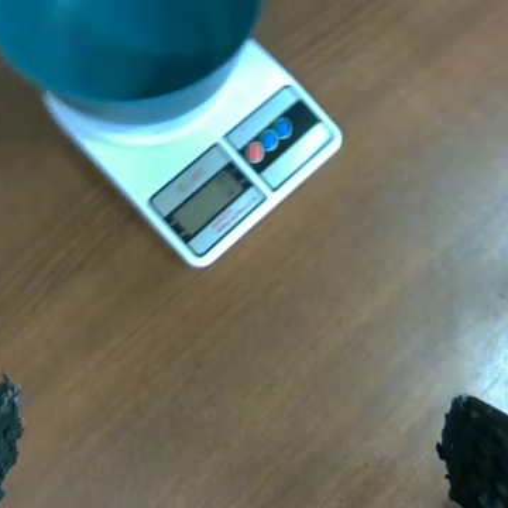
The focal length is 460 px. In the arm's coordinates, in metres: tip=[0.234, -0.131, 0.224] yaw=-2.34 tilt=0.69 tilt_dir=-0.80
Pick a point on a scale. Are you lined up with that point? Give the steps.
Scale: pixel (205, 168)
Spot straight below the gripper: (227, 378)
Offset right in the picture: about -0.019 m
Offset up in the picture: about 0.147 m
Picture right, in the arm's axes = (cos(yaw), sin(yaw)) = (cos(-2.34), sin(-2.34)) = (-0.696, -0.718)
Picture up, in the arm's axes = (-sin(yaw), cos(yaw)) = (0.718, -0.696)
Move = offset right * picture right + offset up * picture up = -0.019 * (-0.696, -0.718) + 0.147 * (0.718, -0.696) = (0.119, -0.089) m
New position = tip + move = (0.234, -0.131) + (0.119, -0.089) = (0.353, -0.220) m
Distance to move = sqrt(0.119^2 + (-0.089)^2) = 0.149 m
Lined up (within 0.02 m)? 0.149 >= 0.02, so no
